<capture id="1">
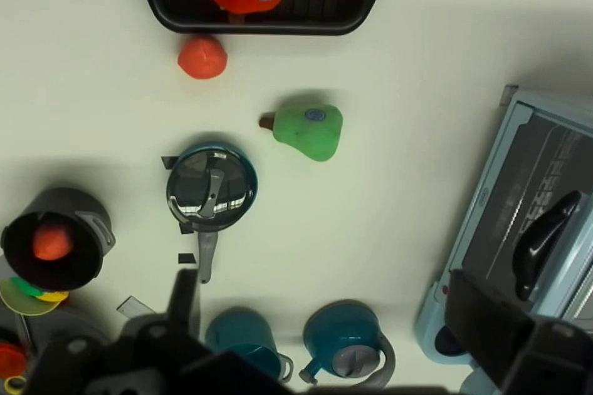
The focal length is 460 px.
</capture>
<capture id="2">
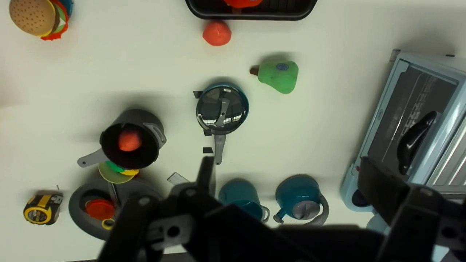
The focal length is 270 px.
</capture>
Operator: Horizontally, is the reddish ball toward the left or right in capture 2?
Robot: Left.
